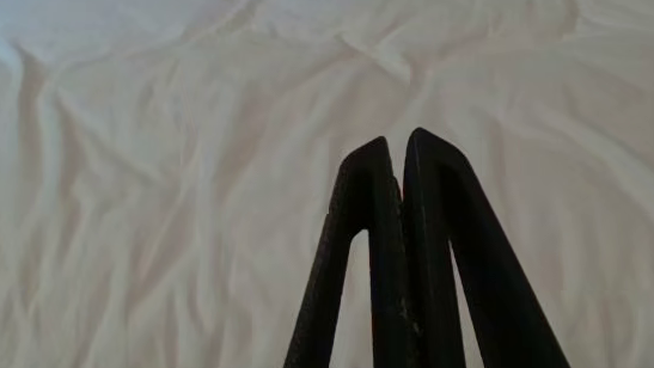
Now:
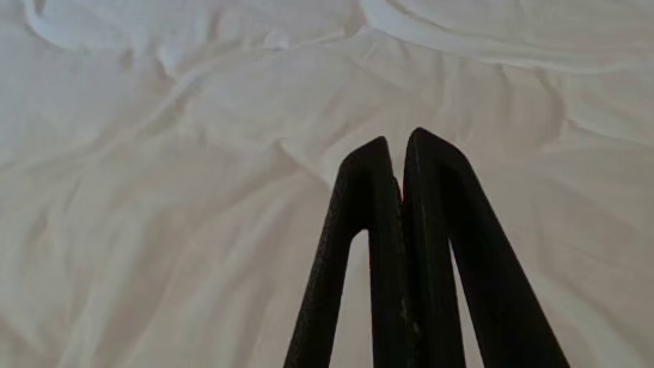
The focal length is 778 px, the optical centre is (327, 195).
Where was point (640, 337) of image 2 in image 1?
[652, 162]
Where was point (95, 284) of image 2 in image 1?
[201, 136]
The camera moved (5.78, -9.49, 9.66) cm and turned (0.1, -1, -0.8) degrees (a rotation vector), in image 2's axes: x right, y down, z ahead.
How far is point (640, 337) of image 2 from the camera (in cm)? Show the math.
Match in image 1: (652, 162)
Lens distortion: small
Corrected for the turn = (652, 162) rotated by (-0.1, 1, 0.8) degrees = (668, 168)
Shift in y = 168 - 337 = -169 px
Pixels from centre = 168 - 195 = -27 px
Depth = (focal length * move down - pixels from centre * move ahead) / shift = (778 * (-9.49) - (-27) * 9.66) / (-169) = (-7383.22 - (-260.82)) / (-169) = -7122.4 / (-169) = 42.1 cm
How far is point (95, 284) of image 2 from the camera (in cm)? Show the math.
Match in image 1: (201, 136)
Lens distortion: small
Corrected for the turn = (201, 136) rotated by (-0.1, 1, 0.8) degrees = (216, 136)
Shift in y = 136 - 284 = -148 px
Pixels from centre = 136 - 195 = -59 px
Depth = (focal length * move down - pixels from centre * move ahead) / shift = (778 * (-9.49) - (-59) * 9.66) / (-148) = (-7383.22 - (-569.94)) / (-148) = -6813.28 / (-148) = 46.0 cm
